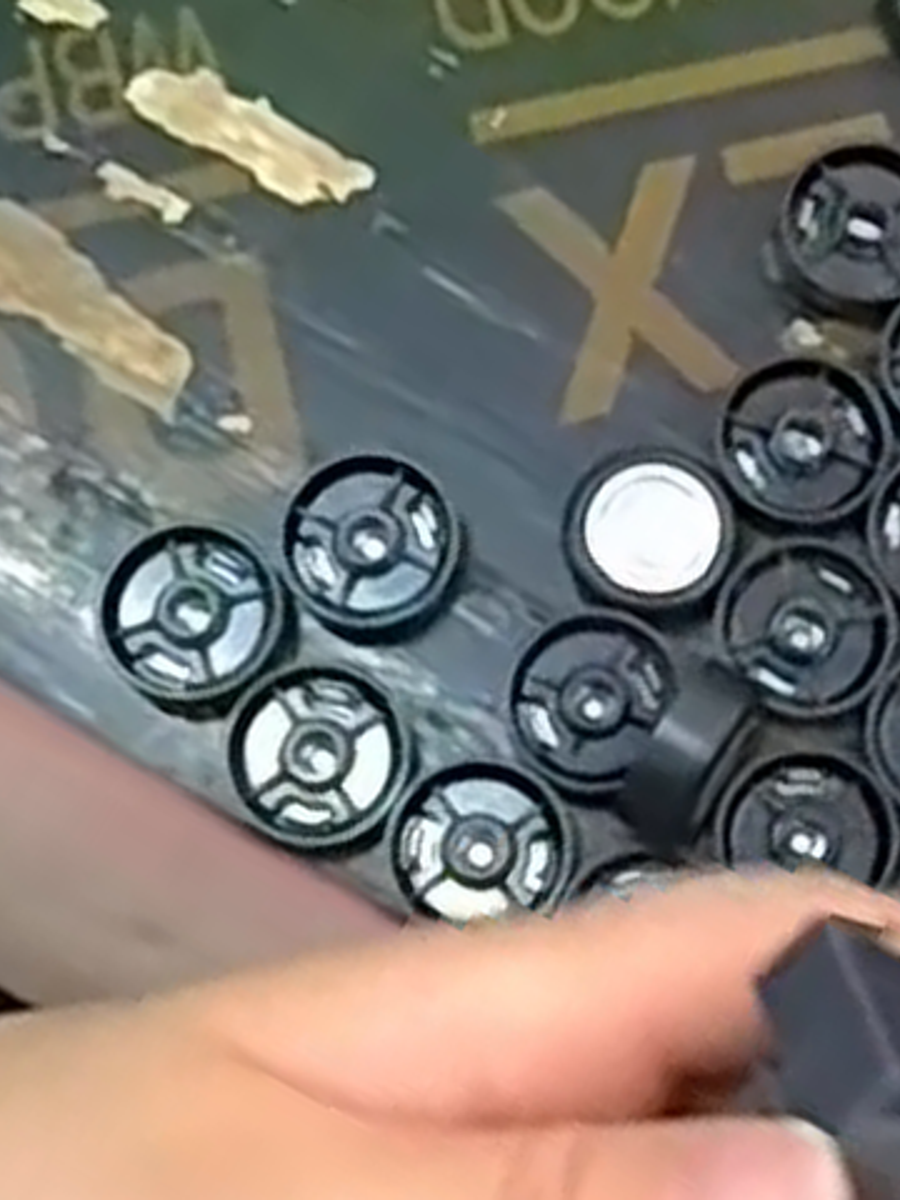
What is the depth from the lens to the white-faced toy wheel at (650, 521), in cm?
27.7
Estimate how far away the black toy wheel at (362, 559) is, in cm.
27.7
